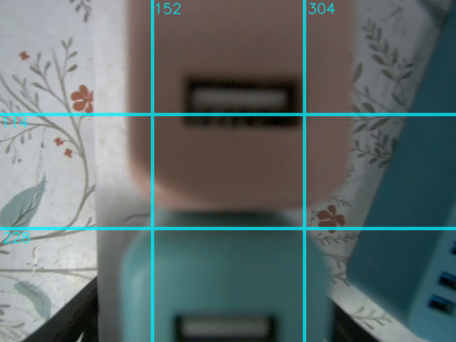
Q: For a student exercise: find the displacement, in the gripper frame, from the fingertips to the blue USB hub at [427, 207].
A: 96 mm to the right, 37 mm up, 2 mm forward
